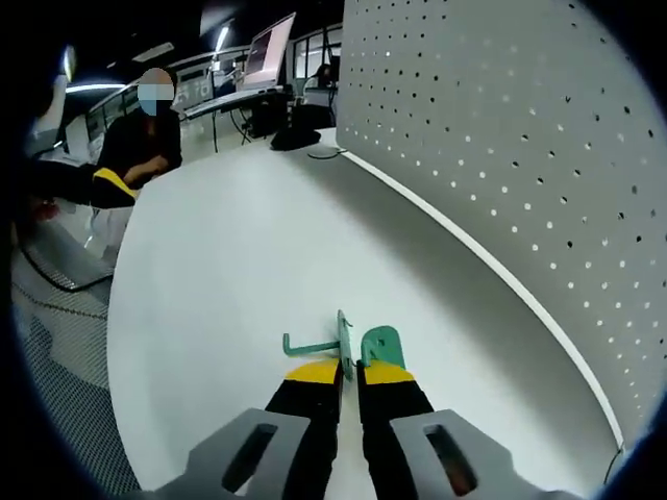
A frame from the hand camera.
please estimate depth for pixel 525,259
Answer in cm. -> 15.2 cm.
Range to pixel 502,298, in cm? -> 16.5 cm.
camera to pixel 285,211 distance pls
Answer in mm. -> 231 mm.
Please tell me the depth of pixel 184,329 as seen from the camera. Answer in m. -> 0.128 m.
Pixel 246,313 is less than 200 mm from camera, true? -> Yes.
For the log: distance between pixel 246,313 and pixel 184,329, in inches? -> 2.2 in.
